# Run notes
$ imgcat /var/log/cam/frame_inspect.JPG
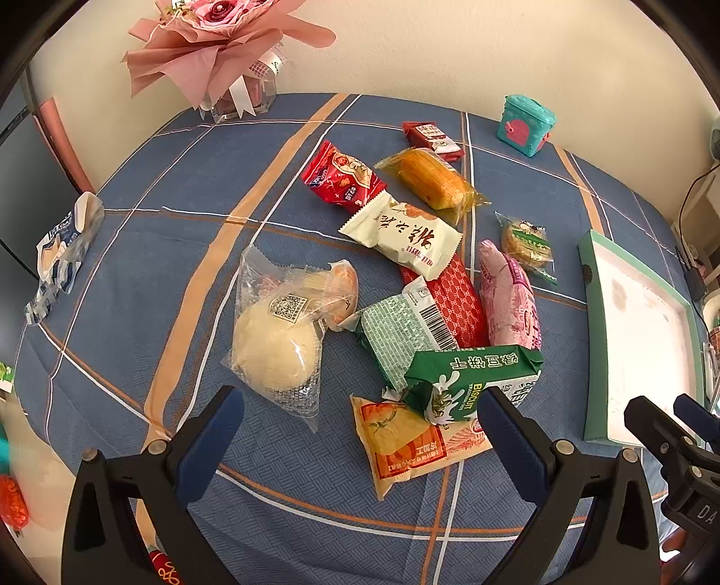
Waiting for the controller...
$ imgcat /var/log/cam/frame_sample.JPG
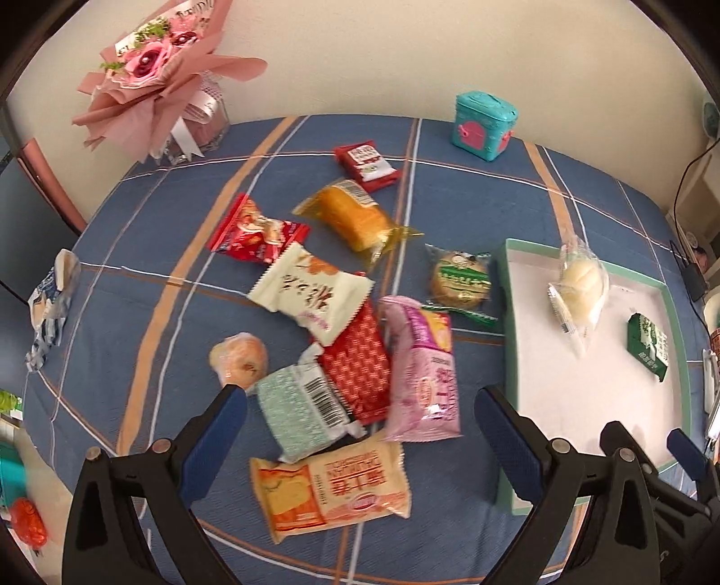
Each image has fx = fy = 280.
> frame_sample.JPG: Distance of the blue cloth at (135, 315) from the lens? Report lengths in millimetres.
243 mm
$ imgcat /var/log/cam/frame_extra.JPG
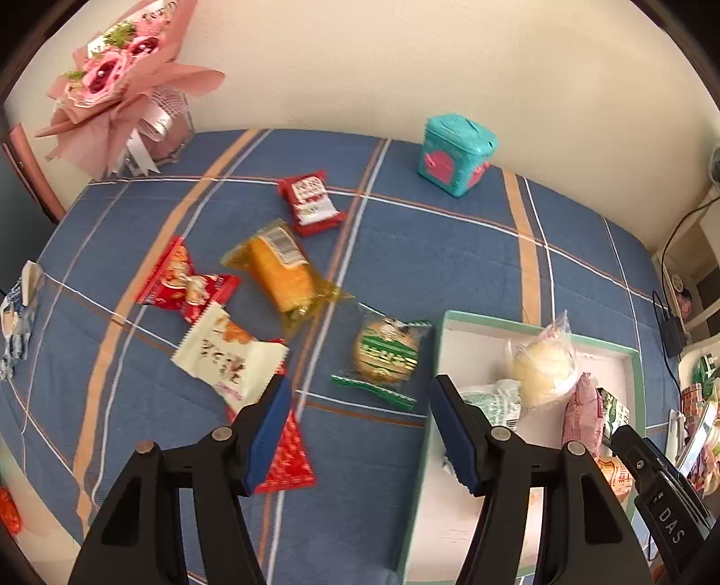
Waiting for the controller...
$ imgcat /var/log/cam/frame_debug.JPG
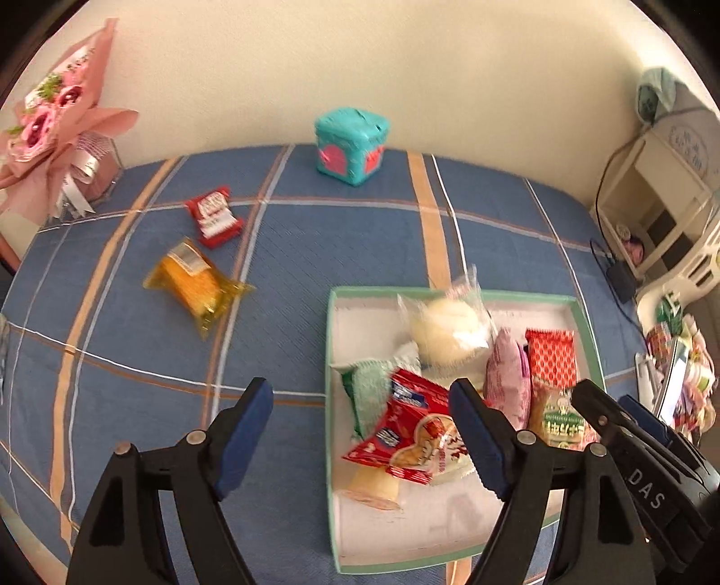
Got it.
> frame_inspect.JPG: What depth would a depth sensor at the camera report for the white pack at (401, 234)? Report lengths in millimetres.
210 mm
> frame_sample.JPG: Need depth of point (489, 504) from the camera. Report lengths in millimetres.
153 mm
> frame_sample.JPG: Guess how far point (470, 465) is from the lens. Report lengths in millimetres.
170 mm
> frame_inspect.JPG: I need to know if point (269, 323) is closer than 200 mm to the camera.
yes
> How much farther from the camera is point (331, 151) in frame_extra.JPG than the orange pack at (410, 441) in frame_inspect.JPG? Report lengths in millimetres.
211 mm
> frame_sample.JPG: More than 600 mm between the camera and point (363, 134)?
no
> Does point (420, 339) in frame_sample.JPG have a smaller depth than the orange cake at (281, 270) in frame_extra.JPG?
yes
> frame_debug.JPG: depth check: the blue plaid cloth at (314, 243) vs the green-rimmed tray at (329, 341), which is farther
the blue plaid cloth
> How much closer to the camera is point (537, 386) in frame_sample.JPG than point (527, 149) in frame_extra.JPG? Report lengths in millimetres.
156 mm
